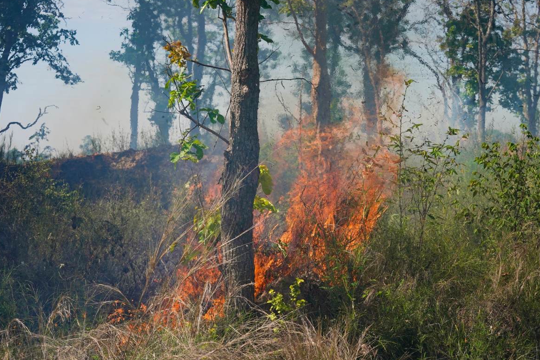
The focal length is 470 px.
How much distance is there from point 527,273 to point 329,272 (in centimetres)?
189

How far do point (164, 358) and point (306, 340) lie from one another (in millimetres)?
1113

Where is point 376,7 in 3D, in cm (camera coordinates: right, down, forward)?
(413, -670, 1820)

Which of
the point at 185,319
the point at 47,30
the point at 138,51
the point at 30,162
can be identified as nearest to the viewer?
the point at 185,319

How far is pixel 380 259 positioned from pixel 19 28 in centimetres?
1838

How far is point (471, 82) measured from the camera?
49.3 feet

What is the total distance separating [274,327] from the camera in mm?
3955

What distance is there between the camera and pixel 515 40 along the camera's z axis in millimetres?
16120

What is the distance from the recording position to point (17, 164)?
10952mm

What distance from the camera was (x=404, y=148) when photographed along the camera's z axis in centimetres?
624

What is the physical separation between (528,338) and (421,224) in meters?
1.64

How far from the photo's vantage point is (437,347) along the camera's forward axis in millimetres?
4174

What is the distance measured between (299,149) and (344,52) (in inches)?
333

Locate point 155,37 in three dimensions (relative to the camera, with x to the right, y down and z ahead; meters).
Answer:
(-6.37, -7.87, 25.94)

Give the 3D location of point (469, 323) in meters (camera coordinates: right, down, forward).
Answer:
(1.82, 1.30, 4.29)

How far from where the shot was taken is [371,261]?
5026mm

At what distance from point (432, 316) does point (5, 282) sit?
18.8 ft

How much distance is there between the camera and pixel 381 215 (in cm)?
564

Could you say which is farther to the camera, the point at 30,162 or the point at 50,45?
the point at 50,45

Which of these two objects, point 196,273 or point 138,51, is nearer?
point 196,273

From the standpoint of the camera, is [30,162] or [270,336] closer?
[270,336]

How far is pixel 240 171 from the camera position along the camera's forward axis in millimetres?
4940

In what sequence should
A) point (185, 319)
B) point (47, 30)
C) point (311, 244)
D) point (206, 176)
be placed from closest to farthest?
point (185, 319) → point (311, 244) → point (206, 176) → point (47, 30)
